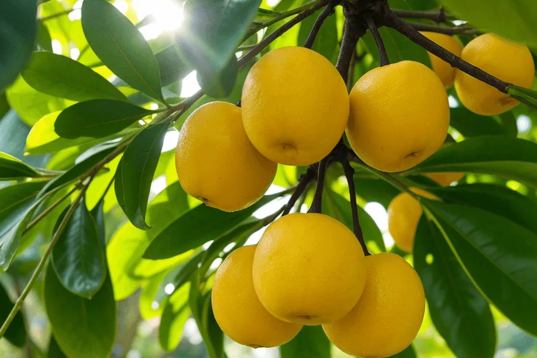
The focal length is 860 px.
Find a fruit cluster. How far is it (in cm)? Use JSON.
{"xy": [317, 241], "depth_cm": 36.6}
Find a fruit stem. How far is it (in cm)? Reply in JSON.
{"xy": [444, 52], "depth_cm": 39.4}
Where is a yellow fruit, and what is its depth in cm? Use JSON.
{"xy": [294, 106], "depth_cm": 34.3}
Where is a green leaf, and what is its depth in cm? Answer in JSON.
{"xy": [520, 273], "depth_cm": 42.1}
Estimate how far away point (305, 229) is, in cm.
36.9
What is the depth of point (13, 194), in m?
0.44
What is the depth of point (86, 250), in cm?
44.8
